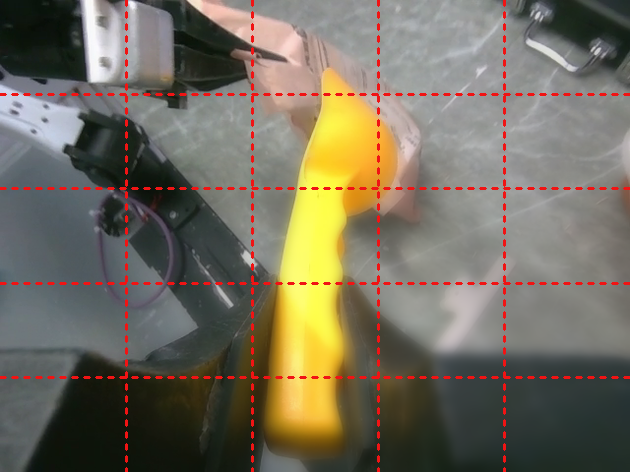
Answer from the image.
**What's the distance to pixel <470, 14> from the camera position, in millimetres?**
585

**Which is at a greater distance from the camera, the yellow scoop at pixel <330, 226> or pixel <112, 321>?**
pixel <112, 321>

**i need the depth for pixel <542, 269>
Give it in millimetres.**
455

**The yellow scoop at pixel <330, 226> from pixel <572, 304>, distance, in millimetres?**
412

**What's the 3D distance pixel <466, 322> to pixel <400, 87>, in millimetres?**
348

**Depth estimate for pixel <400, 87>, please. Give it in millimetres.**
573

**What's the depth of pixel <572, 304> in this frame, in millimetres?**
437

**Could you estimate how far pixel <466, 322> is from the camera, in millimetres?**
449

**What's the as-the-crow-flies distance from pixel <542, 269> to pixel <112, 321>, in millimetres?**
581

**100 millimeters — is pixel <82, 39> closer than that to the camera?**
no

